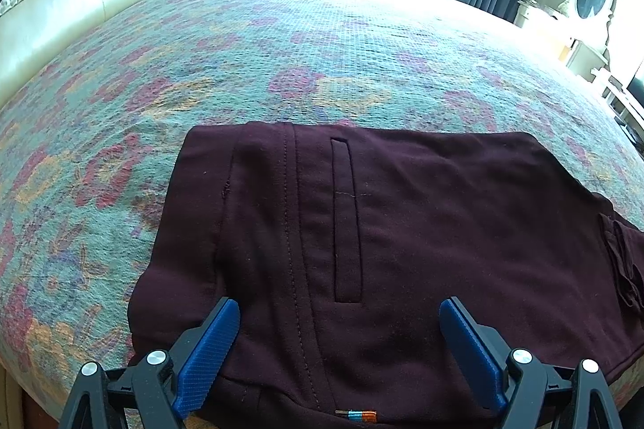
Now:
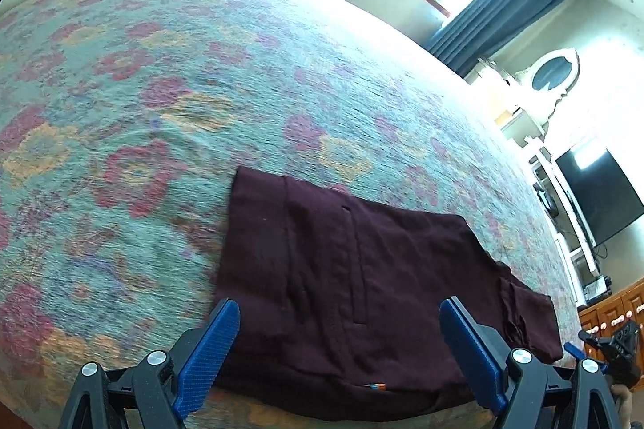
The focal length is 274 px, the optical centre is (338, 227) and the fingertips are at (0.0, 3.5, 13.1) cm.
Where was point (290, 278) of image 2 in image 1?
[222, 240]
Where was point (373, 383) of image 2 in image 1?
[354, 409]
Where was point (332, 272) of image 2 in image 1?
[301, 225]
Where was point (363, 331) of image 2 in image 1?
[353, 314]
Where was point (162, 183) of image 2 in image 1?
[127, 170]
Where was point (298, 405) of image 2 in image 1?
out of view
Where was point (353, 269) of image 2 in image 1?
[341, 216]
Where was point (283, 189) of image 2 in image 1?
[237, 133]
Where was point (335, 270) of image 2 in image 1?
[307, 220]
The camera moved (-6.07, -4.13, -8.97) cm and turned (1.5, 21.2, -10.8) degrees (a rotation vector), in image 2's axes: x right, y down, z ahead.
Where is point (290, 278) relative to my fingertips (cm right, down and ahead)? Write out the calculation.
In image 1: (222, 240)
Lens distortion: small
With the camera's turn undone = (222, 240) rotated by (-1.5, -21.2, 10.8) degrees = (71, 212)
Shift in x = 71 - 290 = -219 px
Pixels from centre = 71 - 338 = -267 px
Depth = (focal length * move right - pixels from centre * move ahead) / shift = (274 * (-6.07) - (-267) * (-8.97)) / (-219) = (-1663.18 - 2394.99) / (-219) = -4058.17 / (-219) = 18.5 cm
Right of the camera: about -3.3 cm
Down from the camera: about 3.6 cm
From the fingertips = (right, down, depth) - fingertips = (-3.3, 3.6, 18.5) - (0.0, 3.5, 13.1) = (-3.3, 0.1, 5.4) cm
Between the fingers? no
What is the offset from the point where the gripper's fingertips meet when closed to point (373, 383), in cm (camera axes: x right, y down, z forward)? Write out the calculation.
In image 1: (354, 409)
Lens distortion: significant, but it mostly cancels in the depth
With the camera's turn undone = (354, 409) rotated by (-1.5, -21.2, 10.8) degrees = (210, 423)
Shift in x = 210 - 373 = -163 px
Pixels from centre = 210 - 338 = -128 px
Depth = (focal length * move right - pixels from centre * move ahead) / shift = (274 * (-6.07) - (-128) * (-8.97)) / (-163) = (-1663.18 - 1148.16) / (-163) = -2811.34 / (-163) = 17.2 cm
Right of the camera: about 2.5 cm
Down from the camera: about 11.2 cm
From the fingertips = (right, down, depth) - fingertips = (2.5, 11.2, 17.2) - (0.0, 3.5, 13.1) = (2.5, 7.7, 4.1) cm
Between the fingers? no
